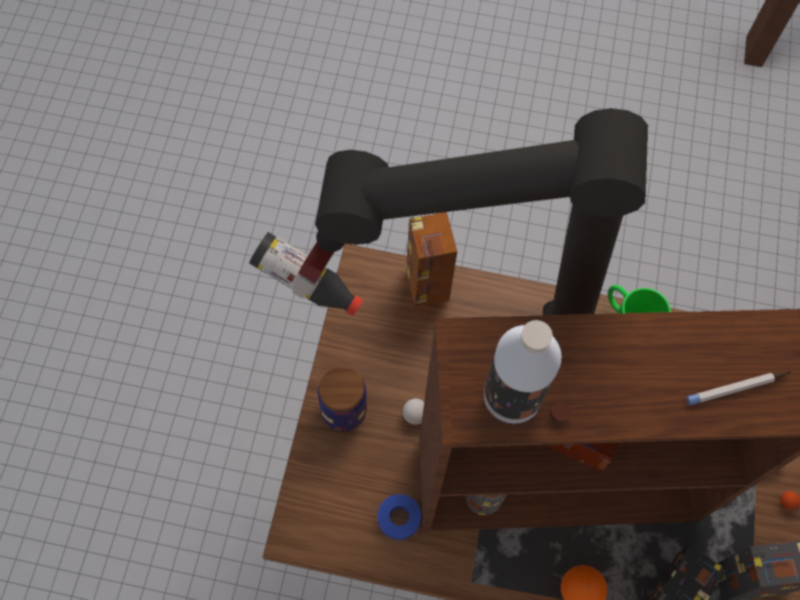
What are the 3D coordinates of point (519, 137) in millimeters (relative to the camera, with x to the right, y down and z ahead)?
(349, -475, 2878)

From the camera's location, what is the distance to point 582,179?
1.055 meters

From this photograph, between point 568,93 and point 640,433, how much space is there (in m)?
1.993

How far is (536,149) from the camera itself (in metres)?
1.108

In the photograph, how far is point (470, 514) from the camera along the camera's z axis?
62.49 inches

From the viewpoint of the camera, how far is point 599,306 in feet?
5.748

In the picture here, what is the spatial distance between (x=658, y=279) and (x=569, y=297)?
4.682ft

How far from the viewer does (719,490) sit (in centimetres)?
146.7

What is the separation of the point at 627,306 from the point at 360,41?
1605 millimetres

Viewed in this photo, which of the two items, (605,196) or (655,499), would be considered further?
(655,499)

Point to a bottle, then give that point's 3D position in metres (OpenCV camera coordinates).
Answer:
(289,264), at (-0.163, -0.052, 1.451)

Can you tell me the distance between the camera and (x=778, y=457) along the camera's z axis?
1.251m

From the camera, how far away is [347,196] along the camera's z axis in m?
1.187

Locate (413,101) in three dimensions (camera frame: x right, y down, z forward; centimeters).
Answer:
(4.0, -58.9, 292.1)

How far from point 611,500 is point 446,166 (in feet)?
2.365

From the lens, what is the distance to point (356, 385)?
1.561 metres

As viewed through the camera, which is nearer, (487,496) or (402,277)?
(487,496)

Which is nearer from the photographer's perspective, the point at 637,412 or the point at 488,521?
the point at 637,412
